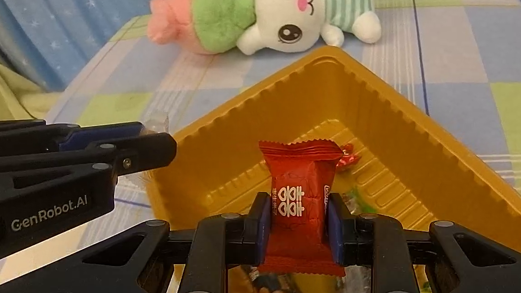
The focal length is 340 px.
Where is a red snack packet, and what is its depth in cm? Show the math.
Pixel: (302, 169)
Edges: (301, 272), (302, 142)
Size in pixels = sqrt((302 - 301)^2 + (272 - 142)^2) = 130 px
Physical size ≈ 5.5 cm
Depth = focal length * physical size / size in pixels = 340 * 5.5 / 130 = 14.4 cm
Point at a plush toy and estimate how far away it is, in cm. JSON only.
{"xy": [224, 6], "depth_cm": 41.0}
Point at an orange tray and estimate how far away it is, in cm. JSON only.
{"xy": [414, 173], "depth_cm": 26.2}
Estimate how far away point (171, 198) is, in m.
0.268
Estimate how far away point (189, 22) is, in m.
0.417
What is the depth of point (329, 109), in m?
0.342
